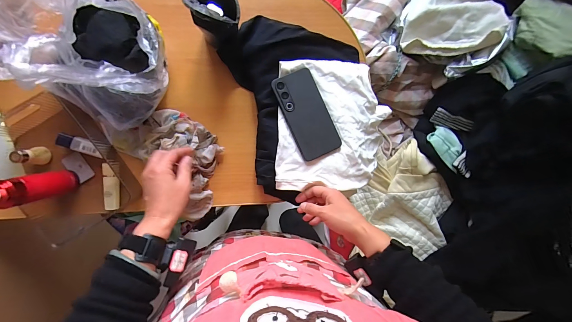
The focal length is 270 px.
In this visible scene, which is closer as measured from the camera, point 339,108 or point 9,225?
point 339,108

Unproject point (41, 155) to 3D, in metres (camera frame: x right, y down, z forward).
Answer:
(-0.440, -0.010, 0.479)

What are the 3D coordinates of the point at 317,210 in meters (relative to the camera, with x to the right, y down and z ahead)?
(0.054, 0.084, 0.453)

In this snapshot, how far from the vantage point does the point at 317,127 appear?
0.497 m

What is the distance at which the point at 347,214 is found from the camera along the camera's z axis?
43.0 cm

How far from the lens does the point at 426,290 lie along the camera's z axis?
0.342 meters

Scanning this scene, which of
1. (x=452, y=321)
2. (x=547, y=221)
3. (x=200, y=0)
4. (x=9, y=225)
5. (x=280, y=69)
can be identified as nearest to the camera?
(x=452, y=321)

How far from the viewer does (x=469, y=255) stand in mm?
787

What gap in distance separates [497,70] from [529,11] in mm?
135

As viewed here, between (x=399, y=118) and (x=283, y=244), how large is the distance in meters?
0.611

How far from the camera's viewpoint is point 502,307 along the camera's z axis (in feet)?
2.568

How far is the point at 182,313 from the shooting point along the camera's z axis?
0.344 meters

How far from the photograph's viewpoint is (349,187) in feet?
1.687

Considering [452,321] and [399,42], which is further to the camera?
[399,42]

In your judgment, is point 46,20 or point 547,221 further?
point 547,221

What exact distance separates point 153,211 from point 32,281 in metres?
0.495

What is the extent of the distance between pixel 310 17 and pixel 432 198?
2.024ft

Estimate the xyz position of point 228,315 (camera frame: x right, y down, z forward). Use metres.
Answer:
(-0.049, 0.134, 0.230)

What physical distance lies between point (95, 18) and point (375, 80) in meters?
0.643

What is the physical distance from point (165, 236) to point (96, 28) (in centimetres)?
32.1

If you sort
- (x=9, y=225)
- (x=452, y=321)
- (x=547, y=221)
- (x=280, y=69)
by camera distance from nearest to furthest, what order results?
(x=452, y=321) → (x=280, y=69) → (x=9, y=225) → (x=547, y=221)

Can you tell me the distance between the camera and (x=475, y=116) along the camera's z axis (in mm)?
688

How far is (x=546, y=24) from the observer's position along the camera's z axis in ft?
1.930
